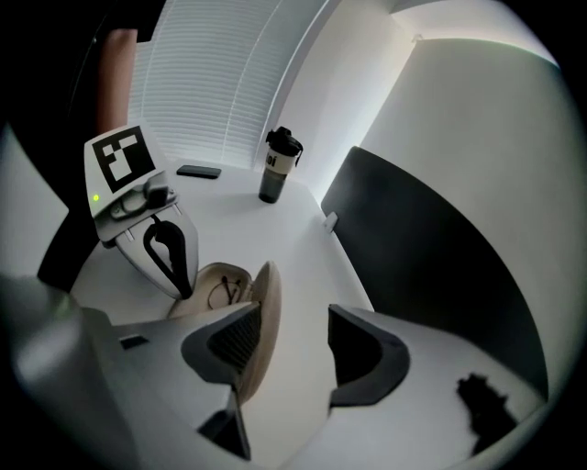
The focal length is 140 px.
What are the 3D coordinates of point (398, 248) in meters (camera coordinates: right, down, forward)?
(0.198, 0.029, 0.227)

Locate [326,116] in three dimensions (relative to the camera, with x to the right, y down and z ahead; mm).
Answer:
(140, -508, 486)

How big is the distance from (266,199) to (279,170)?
0.351 ft

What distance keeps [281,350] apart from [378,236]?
284 mm

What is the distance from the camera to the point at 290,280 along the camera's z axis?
273 mm

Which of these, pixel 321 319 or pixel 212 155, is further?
pixel 212 155

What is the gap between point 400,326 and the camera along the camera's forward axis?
0.189 ft

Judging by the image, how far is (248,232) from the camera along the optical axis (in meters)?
0.318

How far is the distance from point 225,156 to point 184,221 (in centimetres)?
54.9

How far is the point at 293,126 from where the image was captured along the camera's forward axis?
0.506 m

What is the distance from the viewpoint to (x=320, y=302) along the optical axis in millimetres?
260

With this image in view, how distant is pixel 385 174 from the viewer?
0.857 feet

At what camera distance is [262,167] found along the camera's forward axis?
60.6cm

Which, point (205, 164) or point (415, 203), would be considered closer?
point (415, 203)

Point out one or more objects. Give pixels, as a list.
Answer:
- lid [263, 317]

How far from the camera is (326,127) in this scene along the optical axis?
1.710 feet

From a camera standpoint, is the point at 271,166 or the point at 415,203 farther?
the point at 271,166

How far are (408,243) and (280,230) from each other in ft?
0.955
